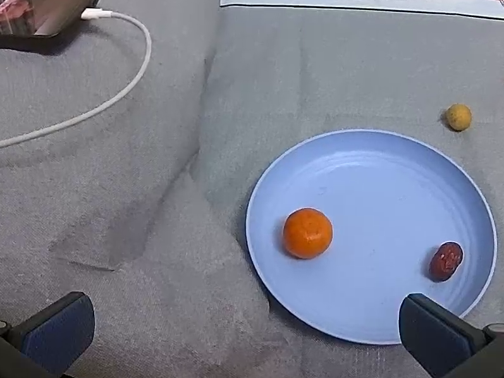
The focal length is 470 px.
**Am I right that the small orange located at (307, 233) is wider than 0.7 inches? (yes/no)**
Yes.

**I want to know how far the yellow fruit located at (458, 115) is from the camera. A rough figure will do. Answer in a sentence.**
In camera coordinates, the yellow fruit located at (458, 115) has a depth of 17 inches.

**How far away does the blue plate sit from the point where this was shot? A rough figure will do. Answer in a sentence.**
As far as I can tell, the blue plate is 15 inches from the camera.

